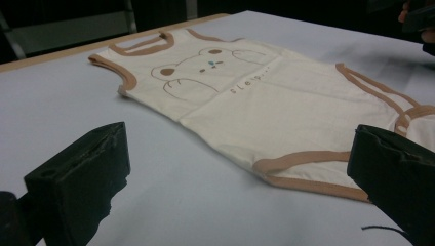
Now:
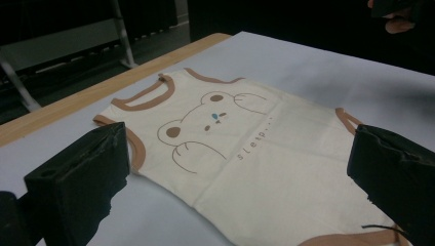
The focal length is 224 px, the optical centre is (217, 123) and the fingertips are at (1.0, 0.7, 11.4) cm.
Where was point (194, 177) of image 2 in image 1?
[183, 102]
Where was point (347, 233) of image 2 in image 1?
[339, 150]
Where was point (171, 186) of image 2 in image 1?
[158, 105]
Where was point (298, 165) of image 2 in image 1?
[292, 100]
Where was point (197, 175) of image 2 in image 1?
[186, 101]
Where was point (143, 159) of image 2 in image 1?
[133, 87]
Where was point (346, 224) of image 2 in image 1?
[339, 144]
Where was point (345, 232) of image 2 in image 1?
[337, 150]
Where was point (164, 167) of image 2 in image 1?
[154, 93]
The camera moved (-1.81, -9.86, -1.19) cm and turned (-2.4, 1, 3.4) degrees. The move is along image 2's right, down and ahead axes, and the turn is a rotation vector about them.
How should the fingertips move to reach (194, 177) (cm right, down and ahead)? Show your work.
Match in image 1: (183, 102)
Lens distortion: small
Without the rotation = (183, 102) rotated by (2.4, -1, -3.4) degrees = (177, 95)
Disparity in y = 95 − 177 = -82 px
Pixels from centre = 95 − 123 = -28 px
Depth = (focal length × move down − pixels from centre × move ahead) / disparity = (224 × (-9.86) − (-28) × (-1.19)) / (-82) = (-2208.64 − 33.32) / (-82) = -2241.96 / (-82) = 27.3 cm
Right of the camera = (x − centre x) × depth / focal length = (194 − 217) × 27.3 / 224 = -2.8 cm
Down from the camera = (y − centre y) × depth / focal length = (177 − 123) × 27.3 / 224 = 6.6 cm
From the fingertips = (right, down, depth) − fingertips = (-2.8, 6.6, 27.3) − (1.0, 0.7, 11.4) = (-3.8, 5.9, 15.9) cm
Would the fingertips close on that exact spot? no
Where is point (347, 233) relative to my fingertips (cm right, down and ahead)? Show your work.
Match in image 1: (339, 150)
Lens distortion: small
Without the rotation = (339, 150) rotated by (2.4, -1, -3.4) degrees = (335, 133)
Disparity in y = 133 − 233 = -100 px
Pixels from centre = 133 − 123 = 10 px
Depth = (focal length × move down − pixels from centre × move ahead) / disparity = (224 × (-9.86) − 10 × (-1.19)) / (-100) = (-2208.64 − (-11.9)) / (-100) = -2196.74 / (-100) = 22.0 cm
Right of the camera ≈ 12.9 cm
Down from the camera ≈ 11.0 cm
From the fingertips = (right, down, depth) − fingertips = (12.9, 11.0, 22.0) − (1.0, 0.7, 11.4) = (11.9, 10.3, 10.6) cm
Would the fingertips close on that exact spot? no
